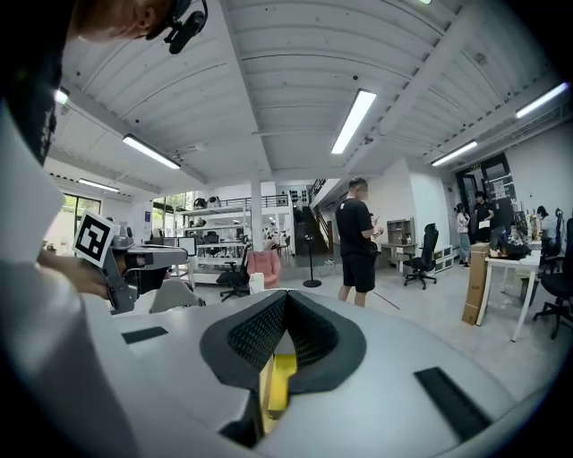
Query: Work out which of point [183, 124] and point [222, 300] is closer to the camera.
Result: point [183, 124]
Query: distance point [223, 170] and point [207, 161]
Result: 0.56 m
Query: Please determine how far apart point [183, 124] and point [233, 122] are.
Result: 0.79 m
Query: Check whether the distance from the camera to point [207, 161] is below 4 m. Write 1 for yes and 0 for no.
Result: 1
